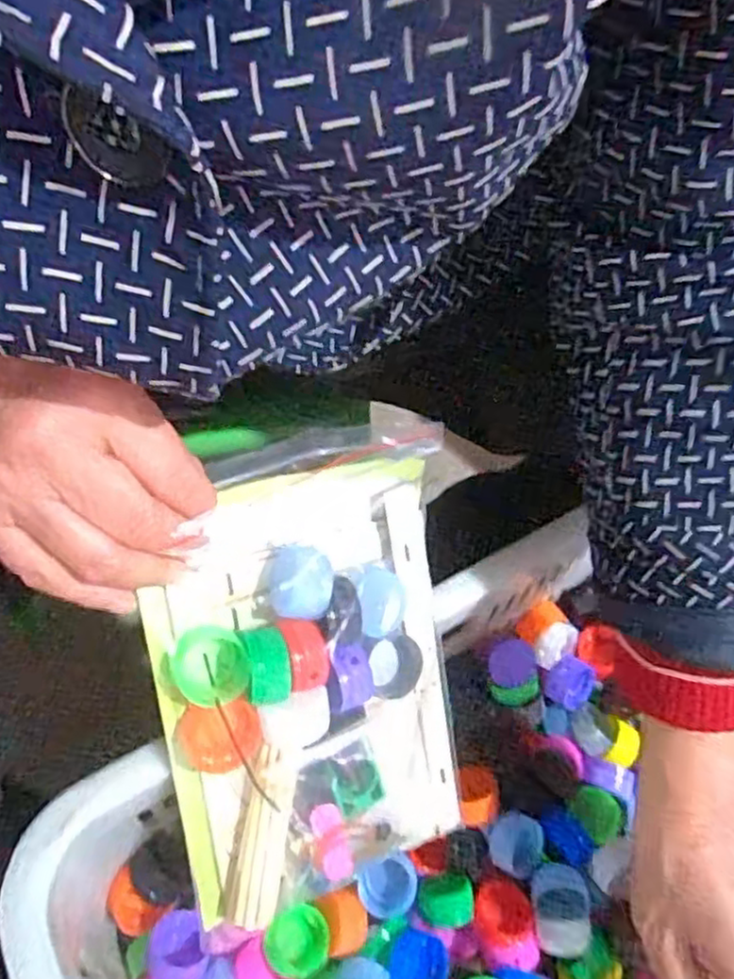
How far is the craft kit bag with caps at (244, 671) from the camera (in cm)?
33.2
